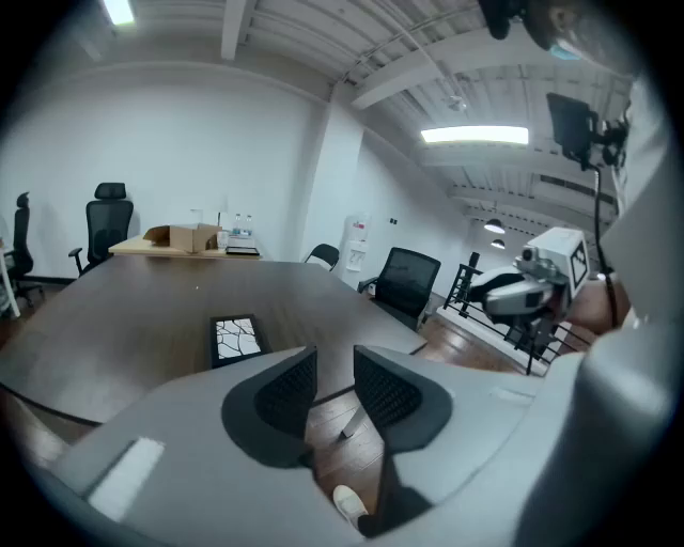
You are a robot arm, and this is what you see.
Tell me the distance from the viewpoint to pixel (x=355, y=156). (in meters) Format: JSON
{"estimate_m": 1.742}

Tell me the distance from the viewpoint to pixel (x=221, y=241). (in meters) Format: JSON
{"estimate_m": 0.795}

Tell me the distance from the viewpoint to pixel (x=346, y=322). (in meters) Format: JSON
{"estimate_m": 0.456}

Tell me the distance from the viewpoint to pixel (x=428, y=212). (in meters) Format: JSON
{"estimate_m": 3.311}

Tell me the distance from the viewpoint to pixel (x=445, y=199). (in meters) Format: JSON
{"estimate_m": 3.561}

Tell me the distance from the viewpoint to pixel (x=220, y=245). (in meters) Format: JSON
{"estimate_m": 0.796}

